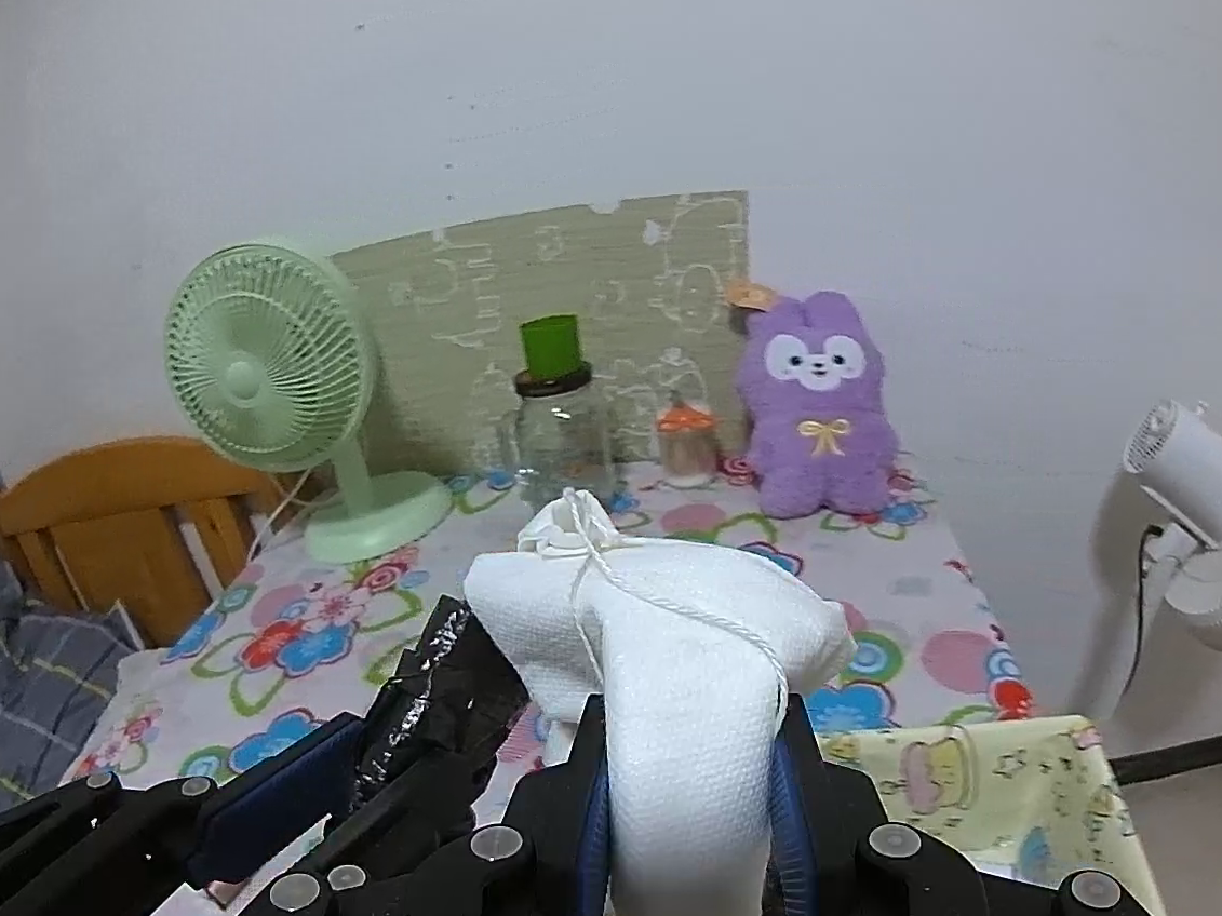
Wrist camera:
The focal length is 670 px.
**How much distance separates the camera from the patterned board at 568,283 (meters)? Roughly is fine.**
Approx. 0.63 m.

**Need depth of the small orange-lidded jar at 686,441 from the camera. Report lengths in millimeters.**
Approx. 619 mm.

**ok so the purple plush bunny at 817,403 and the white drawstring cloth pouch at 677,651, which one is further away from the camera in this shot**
The purple plush bunny.

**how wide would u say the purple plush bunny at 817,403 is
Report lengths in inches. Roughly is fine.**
Approx. 5 in.

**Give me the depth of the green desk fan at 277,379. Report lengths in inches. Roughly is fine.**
Approx. 18 in.

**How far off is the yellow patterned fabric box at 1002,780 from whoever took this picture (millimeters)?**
Approx. 238 mm.

